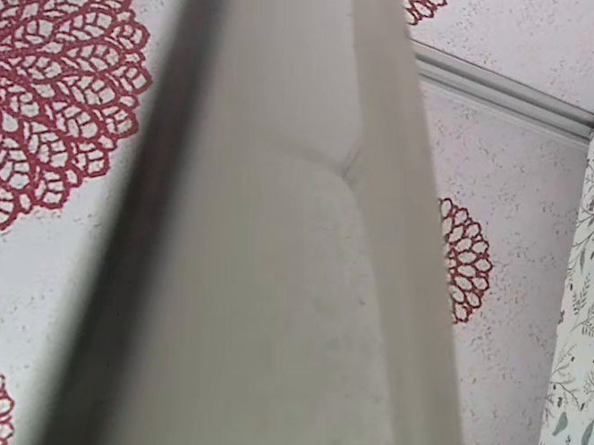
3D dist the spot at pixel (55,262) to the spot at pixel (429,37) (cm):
50.9
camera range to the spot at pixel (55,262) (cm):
73.8
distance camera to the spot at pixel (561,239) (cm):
76.8
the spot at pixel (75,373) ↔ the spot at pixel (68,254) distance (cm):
70.7
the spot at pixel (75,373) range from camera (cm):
6.8
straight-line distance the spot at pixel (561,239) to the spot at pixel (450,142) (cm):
19.7
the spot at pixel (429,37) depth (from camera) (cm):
76.7
